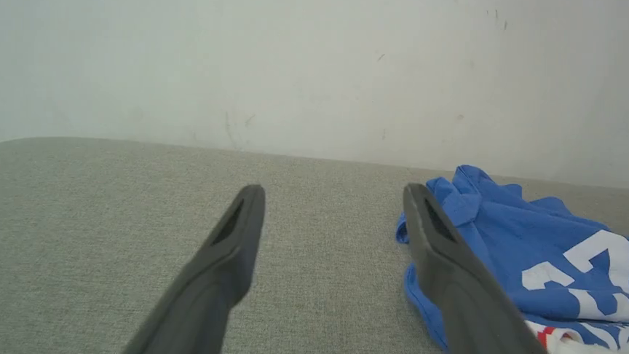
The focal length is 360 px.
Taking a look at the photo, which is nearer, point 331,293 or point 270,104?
point 331,293

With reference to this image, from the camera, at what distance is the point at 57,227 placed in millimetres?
318

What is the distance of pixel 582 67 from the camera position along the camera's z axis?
0.531 meters

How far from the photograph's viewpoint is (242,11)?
518 millimetres

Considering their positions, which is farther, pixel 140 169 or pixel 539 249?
pixel 140 169

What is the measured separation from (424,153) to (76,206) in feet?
1.630

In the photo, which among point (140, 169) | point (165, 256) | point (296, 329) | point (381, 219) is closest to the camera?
point (296, 329)

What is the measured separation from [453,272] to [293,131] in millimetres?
552

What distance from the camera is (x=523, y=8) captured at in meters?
0.492

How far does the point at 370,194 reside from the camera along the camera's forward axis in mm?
402

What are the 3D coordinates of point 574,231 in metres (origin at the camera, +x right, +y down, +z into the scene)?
(0.244, 0.053, 0.323)

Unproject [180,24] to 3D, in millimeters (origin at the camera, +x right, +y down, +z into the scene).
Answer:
(-198, -225, 532)

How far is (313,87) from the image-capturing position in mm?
573

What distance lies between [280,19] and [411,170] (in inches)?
11.41

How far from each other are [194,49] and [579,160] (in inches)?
27.04

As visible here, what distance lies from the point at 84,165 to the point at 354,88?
0.373m

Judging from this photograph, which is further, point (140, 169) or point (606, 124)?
point (606, 124)

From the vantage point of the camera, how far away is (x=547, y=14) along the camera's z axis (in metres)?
0.494

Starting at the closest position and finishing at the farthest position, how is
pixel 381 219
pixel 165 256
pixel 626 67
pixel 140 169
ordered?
pixel 165 256 → pixel 381 219 → pixel 140 169 → pixel 626 67

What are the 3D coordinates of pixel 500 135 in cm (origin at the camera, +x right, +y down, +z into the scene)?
(32.3, -7.1, 59.9)

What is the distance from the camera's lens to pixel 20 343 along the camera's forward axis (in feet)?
0.753

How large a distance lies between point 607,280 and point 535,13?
399 millimetres

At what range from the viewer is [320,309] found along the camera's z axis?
258mm
